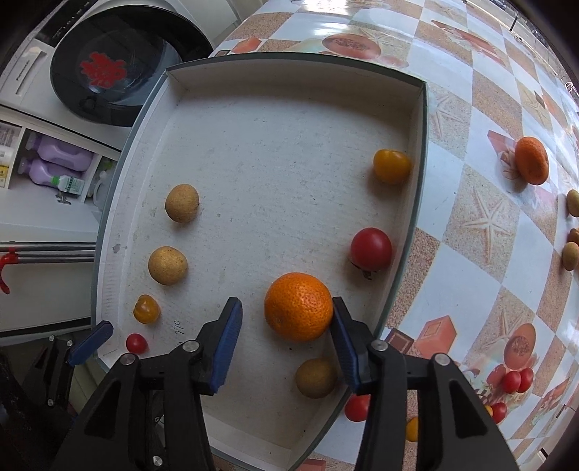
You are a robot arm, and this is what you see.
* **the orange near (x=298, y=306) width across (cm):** 3.4
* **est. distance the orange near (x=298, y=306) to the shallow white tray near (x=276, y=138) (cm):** 10.8
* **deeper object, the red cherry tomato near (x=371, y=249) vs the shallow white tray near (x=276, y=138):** shallow white tray
